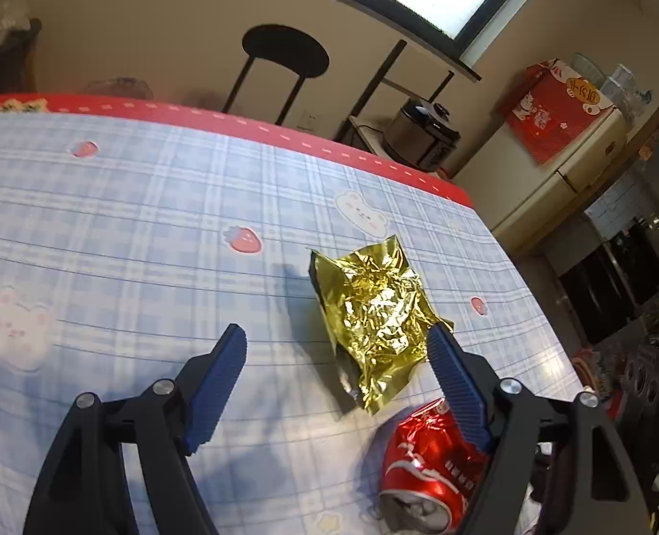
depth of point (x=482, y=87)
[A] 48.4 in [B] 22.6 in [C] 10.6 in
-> A
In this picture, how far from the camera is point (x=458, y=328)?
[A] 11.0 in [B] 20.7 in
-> A
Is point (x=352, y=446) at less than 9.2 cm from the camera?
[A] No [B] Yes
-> A
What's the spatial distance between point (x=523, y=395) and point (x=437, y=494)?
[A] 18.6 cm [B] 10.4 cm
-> B
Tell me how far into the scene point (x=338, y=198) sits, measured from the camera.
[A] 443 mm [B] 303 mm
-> B
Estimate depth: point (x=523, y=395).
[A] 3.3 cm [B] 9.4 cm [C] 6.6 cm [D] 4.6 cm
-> C
